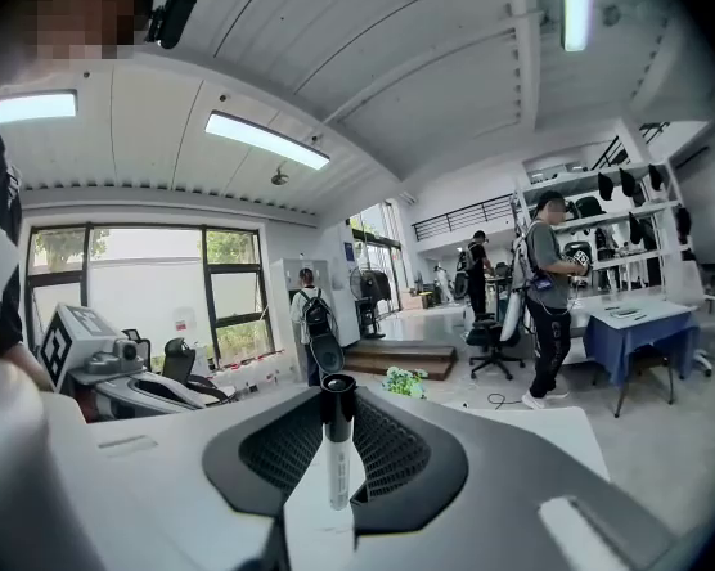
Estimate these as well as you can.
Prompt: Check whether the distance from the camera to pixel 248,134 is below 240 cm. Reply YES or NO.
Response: YES

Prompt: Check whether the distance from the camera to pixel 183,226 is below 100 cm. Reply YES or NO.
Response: NO

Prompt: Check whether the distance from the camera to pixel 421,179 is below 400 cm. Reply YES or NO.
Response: YES

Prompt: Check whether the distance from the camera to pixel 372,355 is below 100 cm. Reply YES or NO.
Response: NO

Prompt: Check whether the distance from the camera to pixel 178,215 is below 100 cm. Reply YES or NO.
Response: NO

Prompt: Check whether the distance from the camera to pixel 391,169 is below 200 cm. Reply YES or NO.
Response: NO

